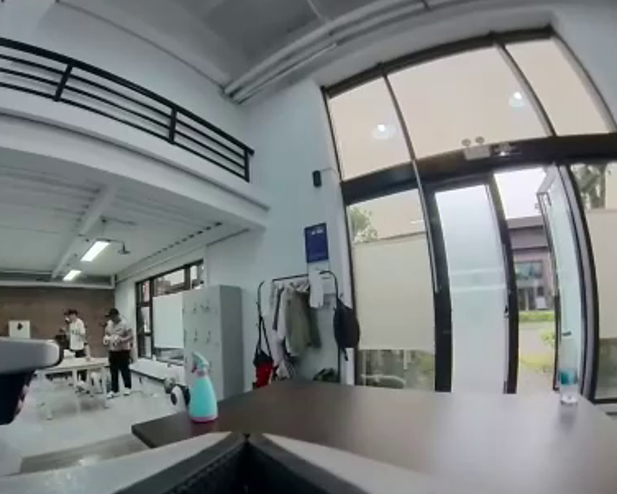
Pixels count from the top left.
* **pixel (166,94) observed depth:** 2651 mm
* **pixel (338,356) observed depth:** 2286 mm
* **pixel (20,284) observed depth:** 3134 mm
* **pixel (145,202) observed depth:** 2675 mm
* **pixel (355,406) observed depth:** 689 mm
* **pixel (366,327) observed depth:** 2778 mm
